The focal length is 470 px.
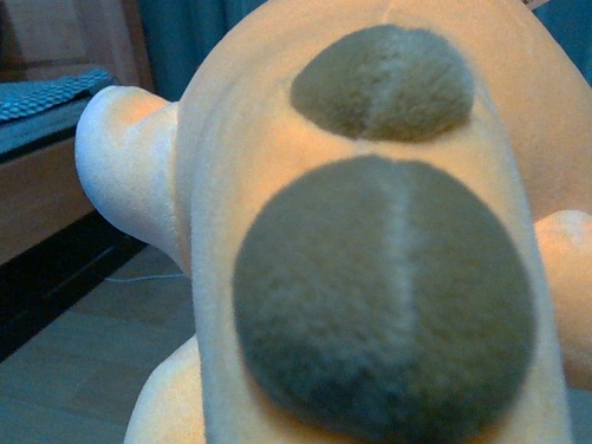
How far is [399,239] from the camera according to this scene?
2.99 inches

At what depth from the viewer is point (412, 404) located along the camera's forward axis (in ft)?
0.230

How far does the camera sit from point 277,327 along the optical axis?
77mm

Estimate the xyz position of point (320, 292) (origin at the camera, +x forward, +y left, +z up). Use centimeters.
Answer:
(7.5, -0.4, -1.1)

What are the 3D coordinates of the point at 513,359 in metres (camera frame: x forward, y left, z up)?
(0.079, -0.036, -0.023)

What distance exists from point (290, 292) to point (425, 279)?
0.86 inches

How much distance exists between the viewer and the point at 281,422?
0.258 feet

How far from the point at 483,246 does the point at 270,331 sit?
40 mm

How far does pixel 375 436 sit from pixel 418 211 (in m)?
0.036

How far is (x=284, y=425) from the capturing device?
0.078m

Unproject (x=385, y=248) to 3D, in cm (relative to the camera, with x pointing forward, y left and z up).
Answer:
(7.6, -1.4, -0.4)

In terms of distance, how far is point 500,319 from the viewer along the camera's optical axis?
3.11 inches

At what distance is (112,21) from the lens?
1.010m

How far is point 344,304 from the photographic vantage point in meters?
0.074

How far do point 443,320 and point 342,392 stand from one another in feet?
0.064

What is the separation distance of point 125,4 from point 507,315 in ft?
3.691

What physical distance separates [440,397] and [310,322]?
22 mm

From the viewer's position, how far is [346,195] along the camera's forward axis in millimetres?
78
